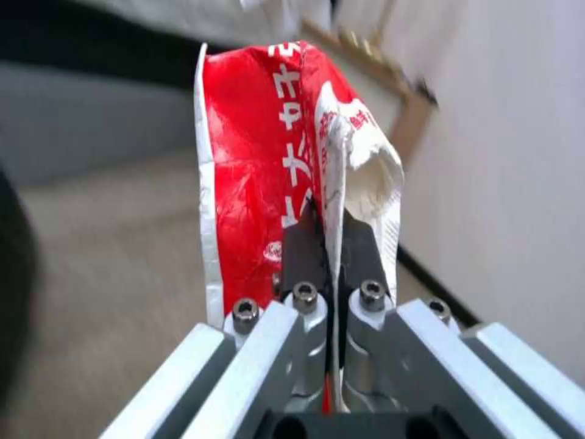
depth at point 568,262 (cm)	86
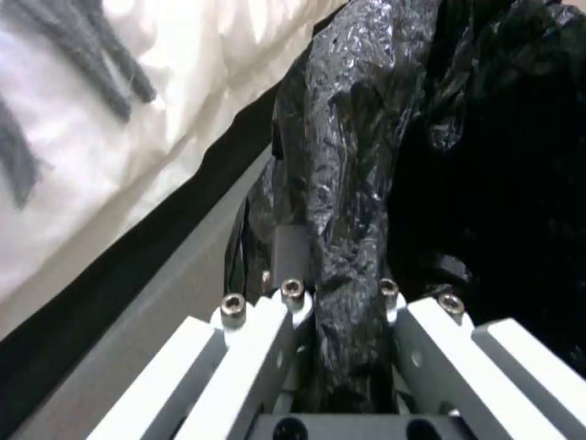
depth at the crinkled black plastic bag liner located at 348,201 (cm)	10
